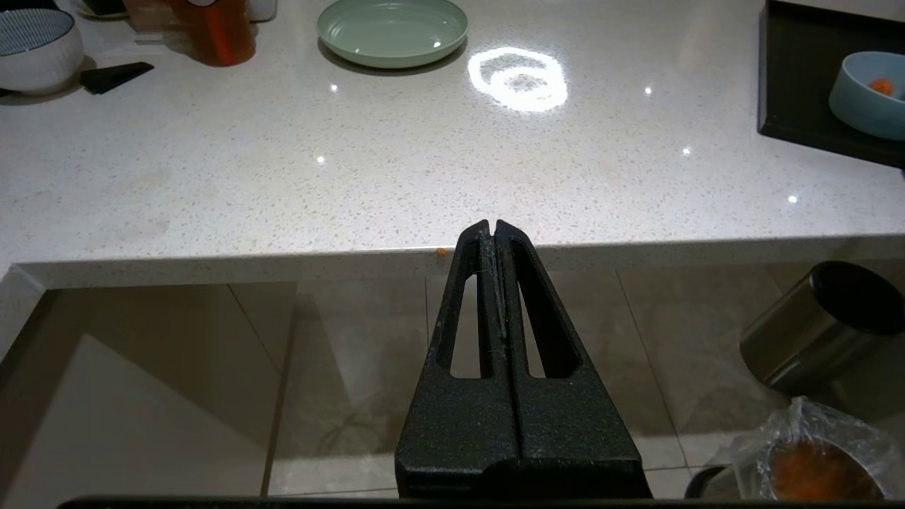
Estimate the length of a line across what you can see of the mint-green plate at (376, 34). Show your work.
True size ≈ 19.1 cm
Edge pixels: (317, 34), (466, 34)
Size in the image = 466 − 317 = 149 px
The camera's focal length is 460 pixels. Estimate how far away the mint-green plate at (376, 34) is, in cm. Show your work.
Distance = focal length × true size / size in the image = 460 × 19.1 / 149 = 59.0 cm
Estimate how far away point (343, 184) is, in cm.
44.1
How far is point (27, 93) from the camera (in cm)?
51.9
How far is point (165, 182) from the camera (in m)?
0.435
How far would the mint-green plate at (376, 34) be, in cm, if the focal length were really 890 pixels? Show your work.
Distance = focal length × true size / size in the image = 890 × 19.1 / 149 = 114.1 cm
